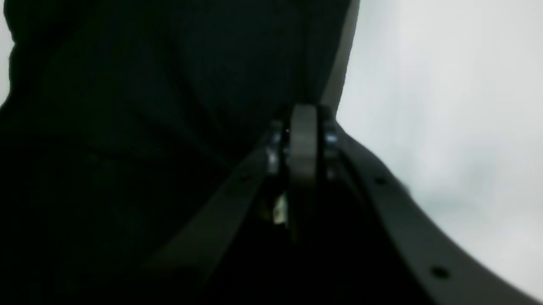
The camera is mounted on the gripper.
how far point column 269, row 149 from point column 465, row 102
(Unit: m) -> 0.128 metres
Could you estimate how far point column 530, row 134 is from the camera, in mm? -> 156 millimetres
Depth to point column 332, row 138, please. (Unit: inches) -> 3.9 inches
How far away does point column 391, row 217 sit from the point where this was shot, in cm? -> 6.9 centimetres
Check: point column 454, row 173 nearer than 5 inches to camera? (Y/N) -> N
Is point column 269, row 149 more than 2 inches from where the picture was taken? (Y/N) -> Y
